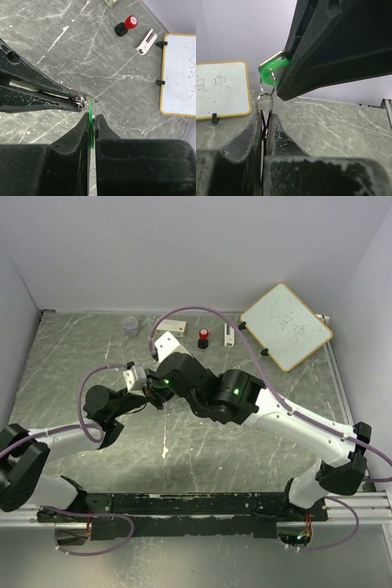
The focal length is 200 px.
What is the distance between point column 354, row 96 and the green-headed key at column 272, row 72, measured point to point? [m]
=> From point column 354, row 96 to the green-headed key at column 272, row 72 it is 0.680 m.
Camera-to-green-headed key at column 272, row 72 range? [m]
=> The distance from the camera to the green-headed key at column 272, row 72 is 0.123 m.
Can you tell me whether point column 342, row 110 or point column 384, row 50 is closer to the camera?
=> Of point column 342, row 110 and point column 384, row 50, the lower depth value goes to point column 384, row 50.
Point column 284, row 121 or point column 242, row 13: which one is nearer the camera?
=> Between point column 284, row 121 and point column 242, row 13, the one more in the foreground is point column 284, row 121.
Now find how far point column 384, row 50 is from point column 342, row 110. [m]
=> Straight-line distance, point column 342, row 110 to point column 384, row 50: 0.575 m.
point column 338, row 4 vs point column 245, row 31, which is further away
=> Between point column 338, row 4 and point column 245, row 31, the greater distance from the camera belongs to point column 245, row 31.
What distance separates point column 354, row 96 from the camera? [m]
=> Point column 354, row 96 sits 0.759 m from the camera.
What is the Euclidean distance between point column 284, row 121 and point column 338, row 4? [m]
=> Measured in 3D, the distance from point column 284, row 121 to point column 338, row 4 is 0.544 m.
